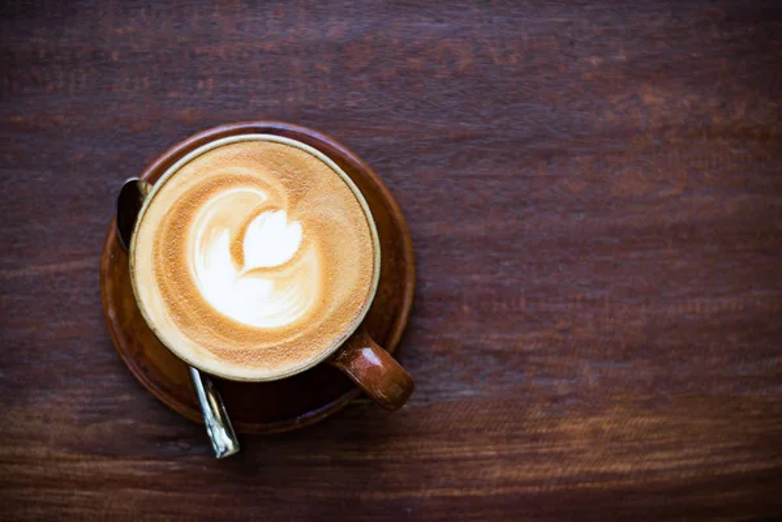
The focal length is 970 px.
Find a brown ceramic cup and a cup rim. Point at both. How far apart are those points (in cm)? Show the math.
Brown ceramic cup: at (351, 341), depth ≈ 41.1 cm
Cup rim: at (323, 159), depth ≈ 41.8 cm
Gap across the image ≈ 7.8 cm
Depth gap = 41.8 − 41.1 = 0.7 cm
Distance = √(gap across the image² + depth gap²) = √(7.8² + 0.7²) = 7.8 cm
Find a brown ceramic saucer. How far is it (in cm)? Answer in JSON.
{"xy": [291, 390], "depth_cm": 45.6}
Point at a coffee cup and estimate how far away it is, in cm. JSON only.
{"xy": [262, 265], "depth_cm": 41.4}
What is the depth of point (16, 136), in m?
0.481
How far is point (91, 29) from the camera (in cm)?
48.6
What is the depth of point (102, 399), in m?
0.474
